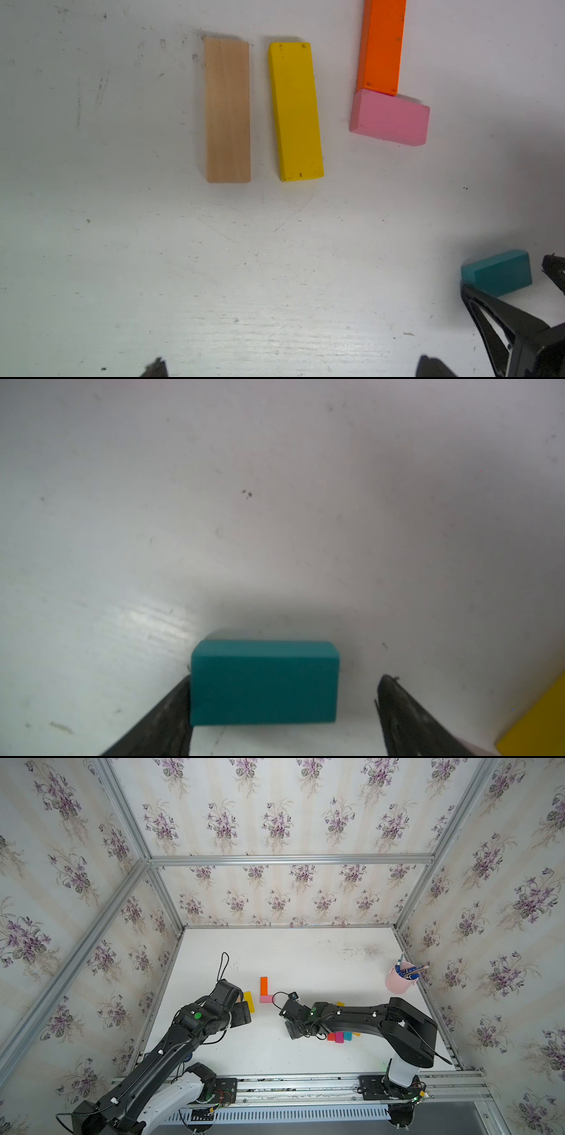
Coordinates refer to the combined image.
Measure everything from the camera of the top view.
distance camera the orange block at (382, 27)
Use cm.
Estimated at 22.5cm.
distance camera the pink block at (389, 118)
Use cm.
Estimated at 22.6cm.
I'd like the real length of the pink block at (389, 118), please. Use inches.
It's 2.4in long.
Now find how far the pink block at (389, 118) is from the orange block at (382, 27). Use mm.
Estimated: 63mm.
